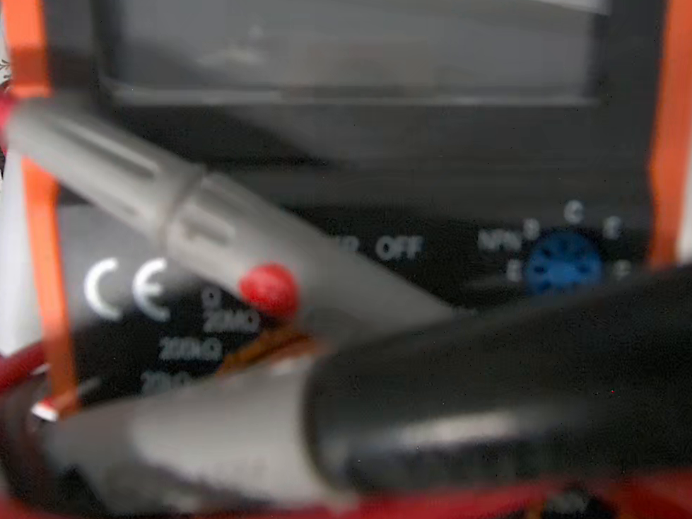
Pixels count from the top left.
Q1. Estimate how far from the lens the point at (337, 122) is.
A1. 0.062 meters

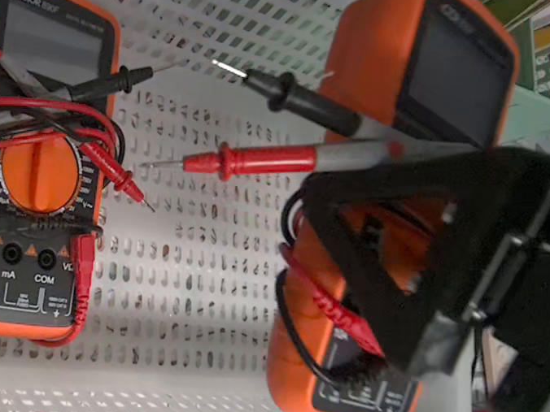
Q2. Estimate how far from the lens the point at (386, 211) is.
A2. 0.223 meters

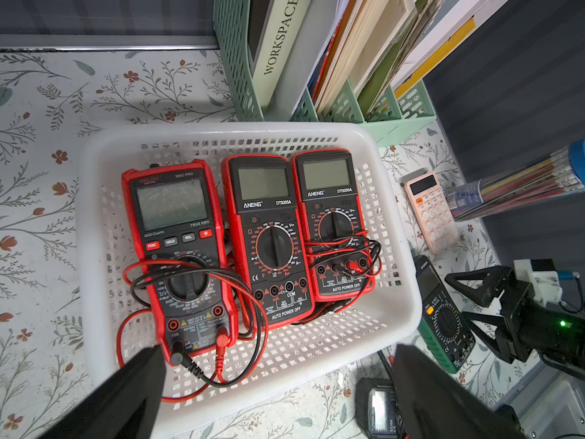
Q3. Estimate how far from the lens the point at (272, 343) is.
A3. 0.294 meters

